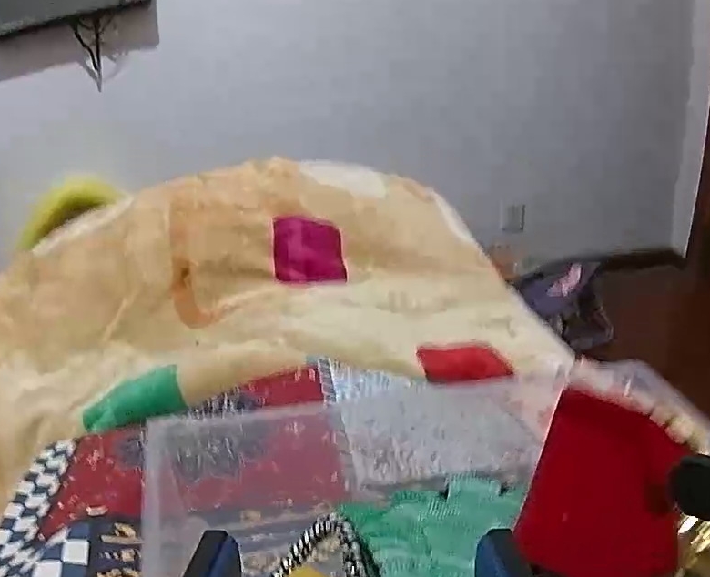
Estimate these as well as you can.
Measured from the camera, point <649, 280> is 79 in away.
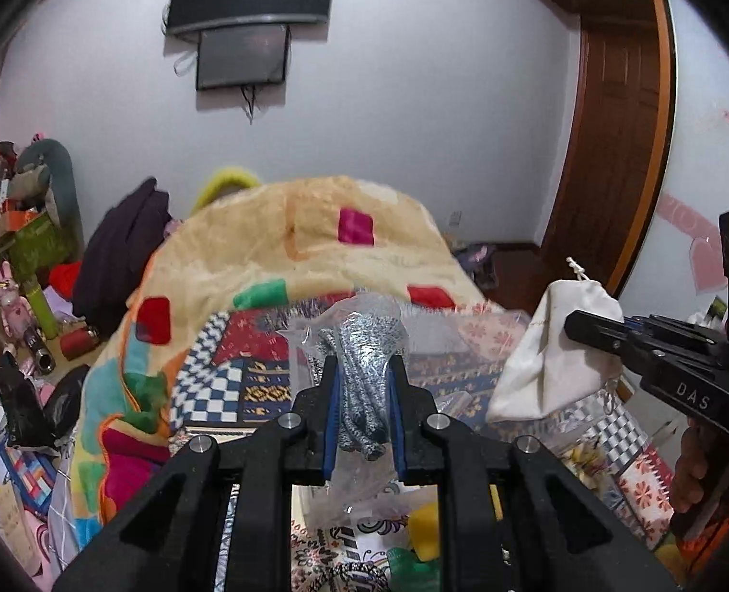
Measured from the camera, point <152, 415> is 12 in away.
